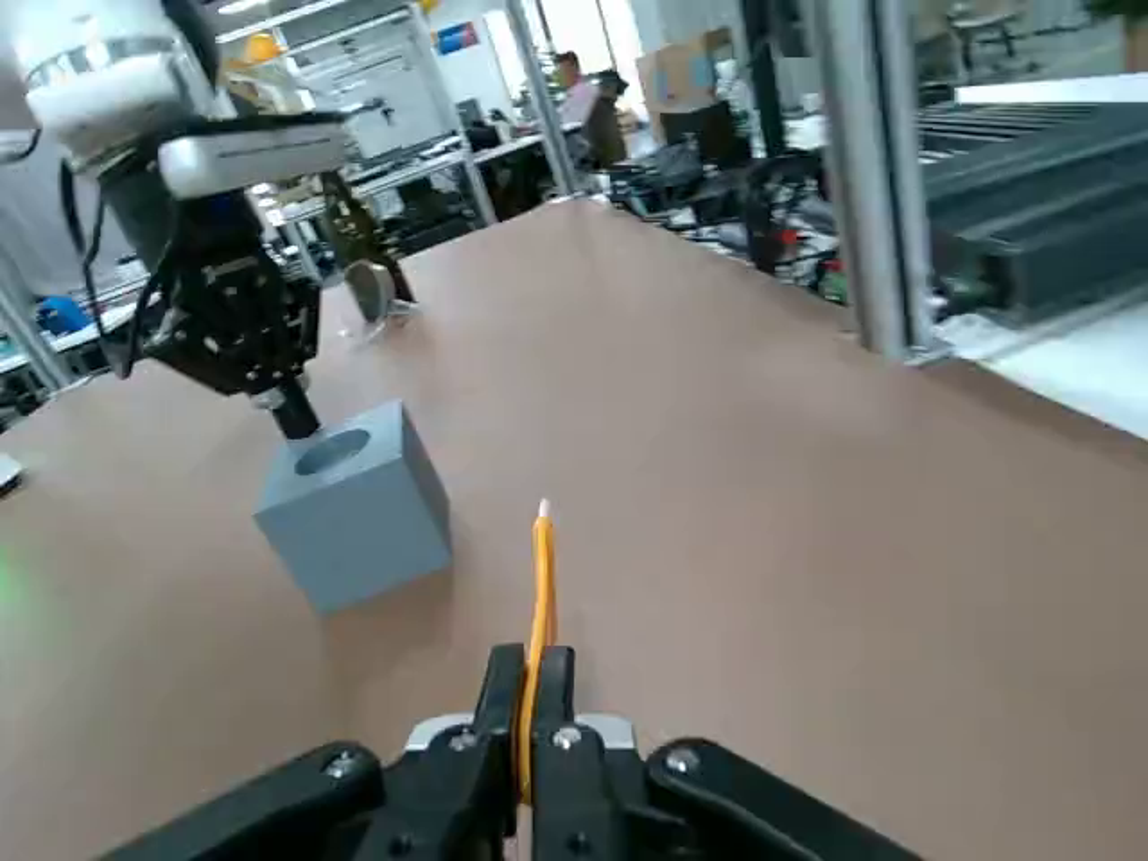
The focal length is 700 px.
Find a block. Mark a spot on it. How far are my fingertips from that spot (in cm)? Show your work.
Where the fingertips would meet: pixel (538, 676), depth ≈ 15.6 cm
Block: pixel (352, 512), depth ≈ 39.5 cm
Ahead = object depth - fingertip depth = 39.5 - 15.6 = 23.9 cm
Right of the fingertips ≈ -11.9 cm
Down from the fingertips ≈ -1.0 cm
Distance = √(ahead² + right² + down²) = √(23.9² + (-11.9)² + (-1.0)²) = 26.7 cm
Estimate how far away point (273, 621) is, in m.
0.43
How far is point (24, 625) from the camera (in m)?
0.54
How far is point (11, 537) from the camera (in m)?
0.73
